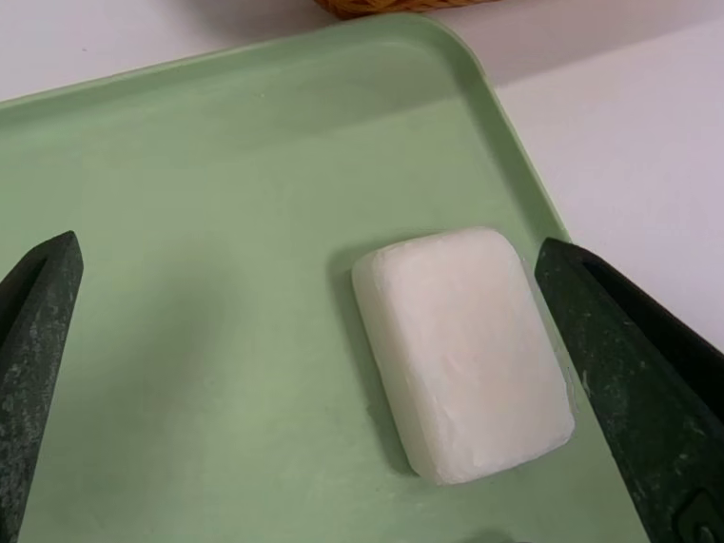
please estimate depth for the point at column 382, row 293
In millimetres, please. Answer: 223 millimetres
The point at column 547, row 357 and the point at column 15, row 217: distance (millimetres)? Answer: 201 millimetres
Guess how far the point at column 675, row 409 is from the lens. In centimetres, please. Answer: 8.7 centimetres
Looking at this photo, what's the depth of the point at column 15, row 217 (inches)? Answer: 8.0 inches
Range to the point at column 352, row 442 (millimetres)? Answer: 228 millimetres
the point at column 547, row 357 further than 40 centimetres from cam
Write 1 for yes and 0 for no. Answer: 0
